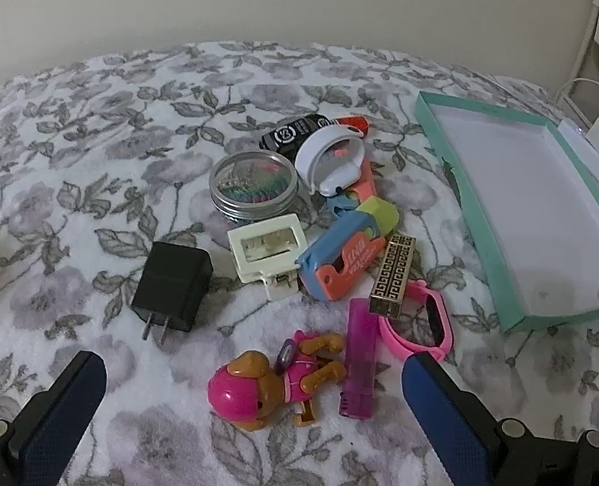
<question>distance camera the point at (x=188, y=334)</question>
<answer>Estimated at 21.9cm.</answer>
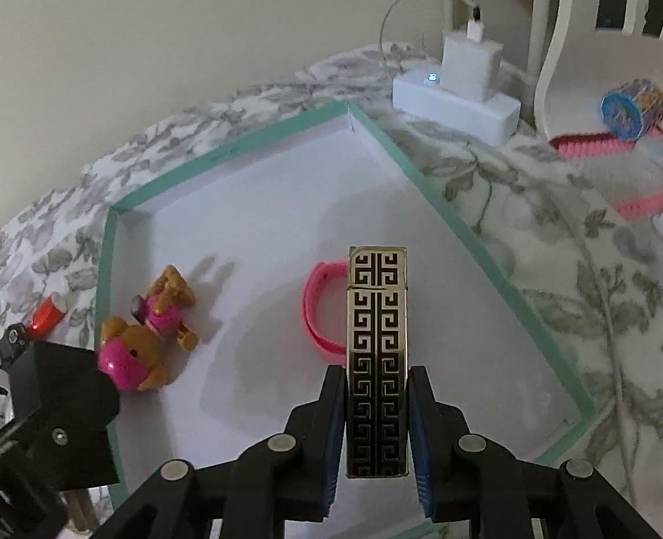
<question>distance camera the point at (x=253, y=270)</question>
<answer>Estimated at 22.8cm.</answer>
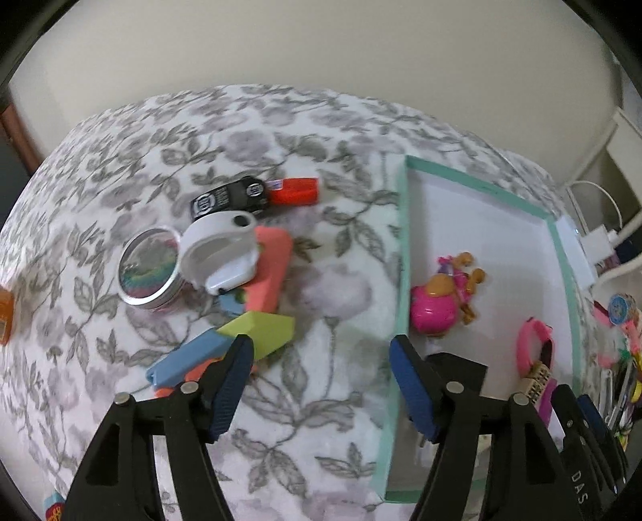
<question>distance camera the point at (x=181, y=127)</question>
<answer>Estimated at 27.7cm.</answer>
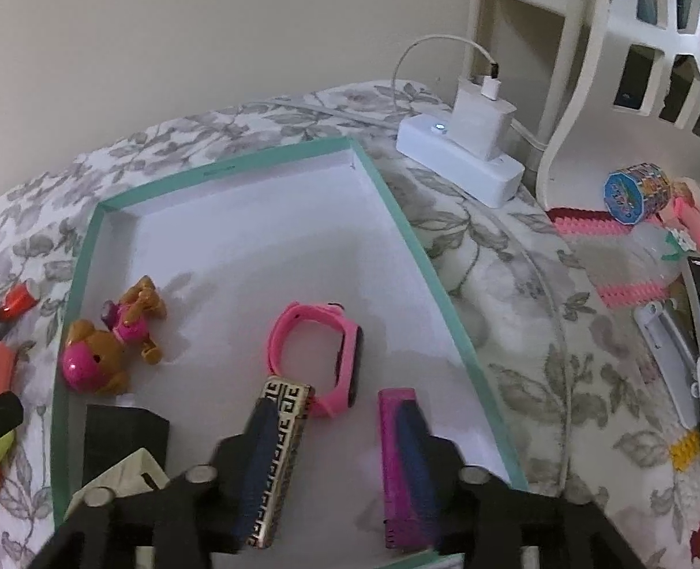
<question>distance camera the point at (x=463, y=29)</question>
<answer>Estimated at 40.6cm.</answer>
